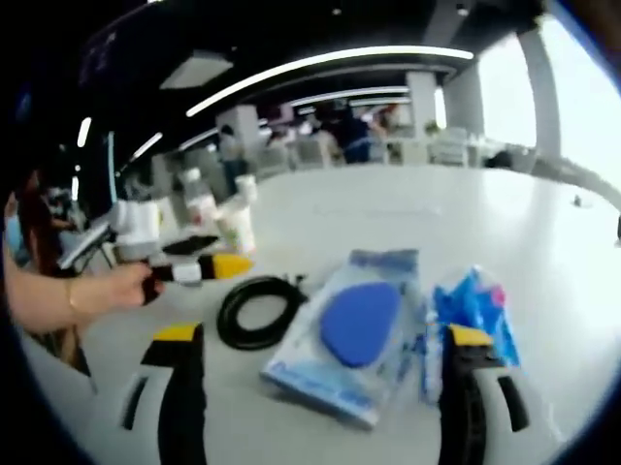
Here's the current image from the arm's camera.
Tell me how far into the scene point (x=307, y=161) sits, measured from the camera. The depth of point (x=307, y=161) is 8.4 ft.
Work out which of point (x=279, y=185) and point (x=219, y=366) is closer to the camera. For point (x=279, y=185) versus point (x=219, y=366), closer to the camera is point (x=219, y=366).
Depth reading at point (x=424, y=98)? Point (x=424, y=98) lies at roughly 12.7 ft from the camera.
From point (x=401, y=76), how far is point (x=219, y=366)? The estimated distance from point (x=219, y=366) to point (x=401, y=76) is 20.8 ft.
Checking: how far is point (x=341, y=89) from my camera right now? The z-distance from the camera to point (x=341, y=89) is 15.3 ft.
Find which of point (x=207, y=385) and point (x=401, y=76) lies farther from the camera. Looking at point (x=207, y=385) and point (x=401, y=76), the one further back is point (x=401, y=76).
